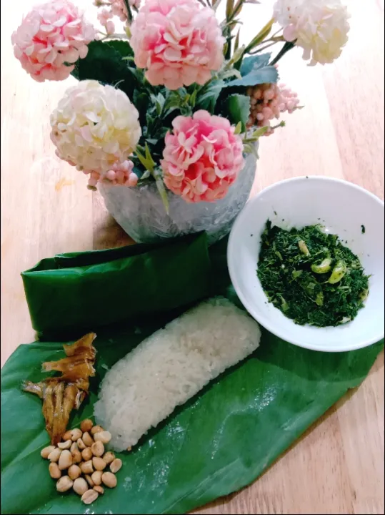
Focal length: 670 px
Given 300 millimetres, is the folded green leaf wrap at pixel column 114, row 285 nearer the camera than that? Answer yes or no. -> No
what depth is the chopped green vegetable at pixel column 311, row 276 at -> Approx. 629 millimetres
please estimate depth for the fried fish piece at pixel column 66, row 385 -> Approx. 598 millimetres
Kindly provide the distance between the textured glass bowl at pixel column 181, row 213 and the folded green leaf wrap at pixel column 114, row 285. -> Approx. 89 millimetres
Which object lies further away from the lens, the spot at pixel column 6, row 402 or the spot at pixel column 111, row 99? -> The spot at pixel column 6, row 402
